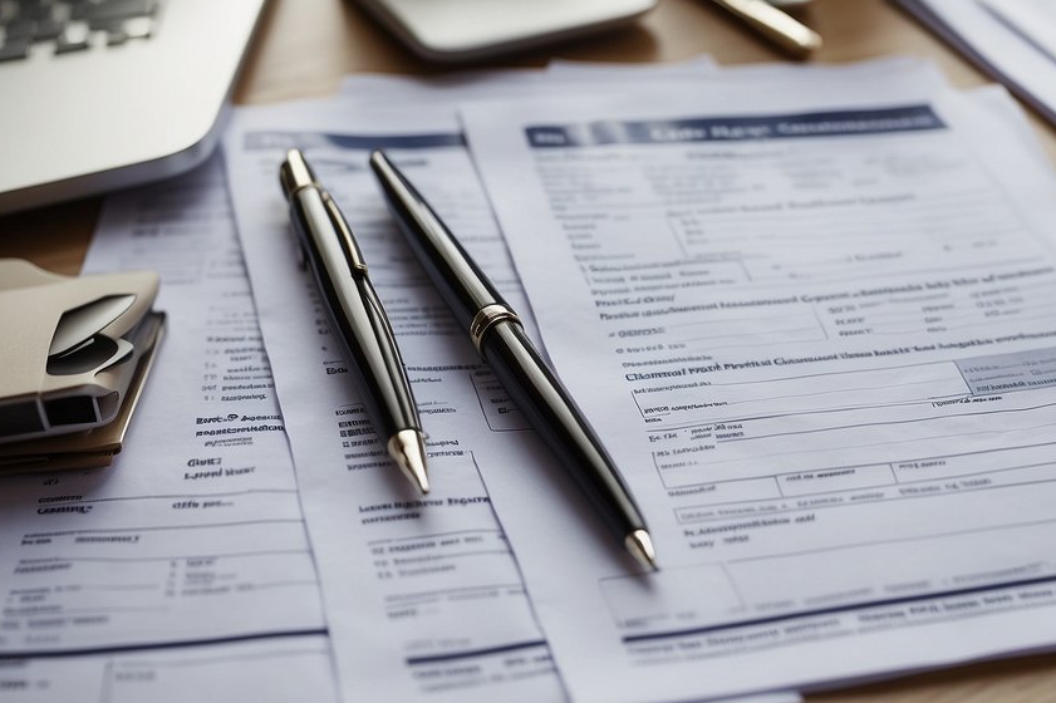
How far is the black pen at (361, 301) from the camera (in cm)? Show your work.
Edge pixels: (283, 157), (429, 485)
Real size across the line of sight: about 14.7 cm
Size in the image = sqrt((429 - 283)^2 + (485 - 157)^2) = 359 px
Focal length: about 1080 px
Distance from the camera = focal length * real size / size in the image = 1080 * 14.7 / 359 = 44.2 cm
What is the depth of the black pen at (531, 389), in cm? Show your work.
Edge pixels: (375, 151), (655, 571)
Real size across the line of sight: about 20.0 cm
Size in the image = sqrt((655 - 375)^2 + (571 - 151)^2) = 505 px
Distance from the camera = focal length * real size / size in the image = 1080 * 20.0 / 505 = 42.8 cm
